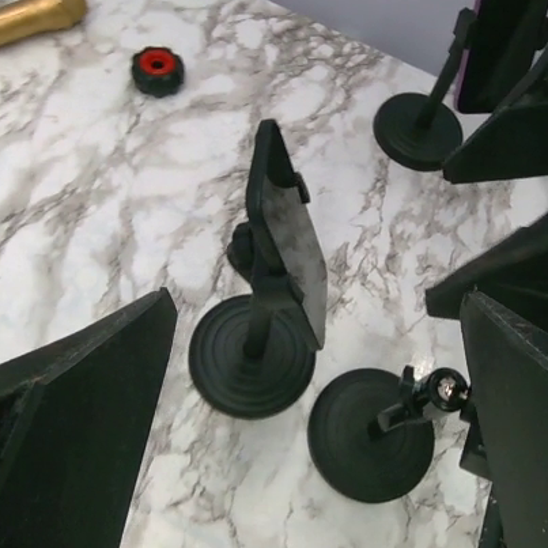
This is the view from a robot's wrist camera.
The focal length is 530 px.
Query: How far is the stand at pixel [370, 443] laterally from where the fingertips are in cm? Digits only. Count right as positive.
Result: 3.3
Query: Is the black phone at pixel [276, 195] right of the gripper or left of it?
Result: left
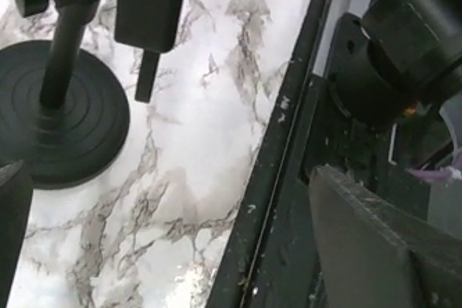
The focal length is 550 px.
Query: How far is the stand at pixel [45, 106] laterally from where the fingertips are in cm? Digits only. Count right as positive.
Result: -9.1
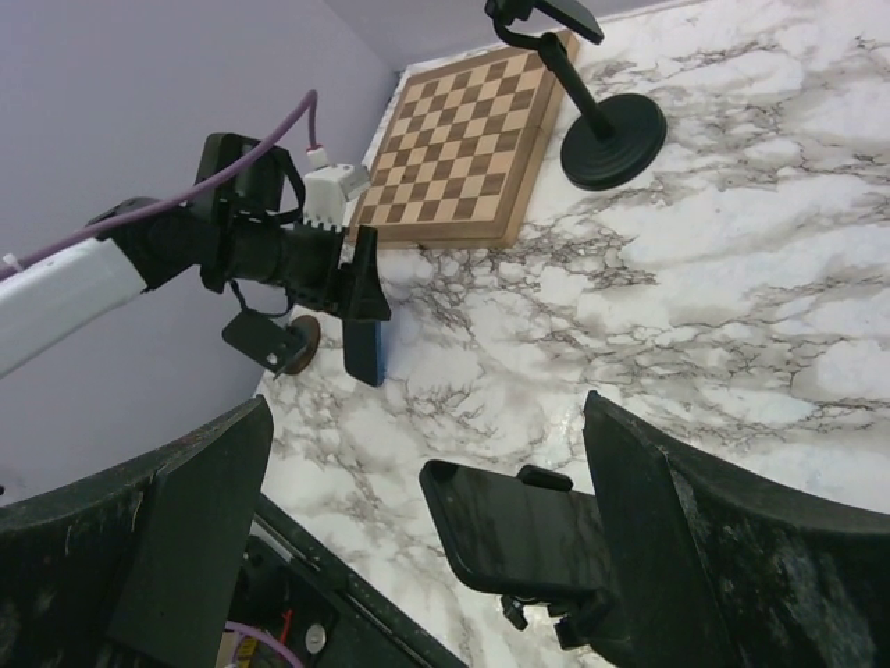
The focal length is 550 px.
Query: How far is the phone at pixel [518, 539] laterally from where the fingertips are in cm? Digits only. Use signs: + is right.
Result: 3.7
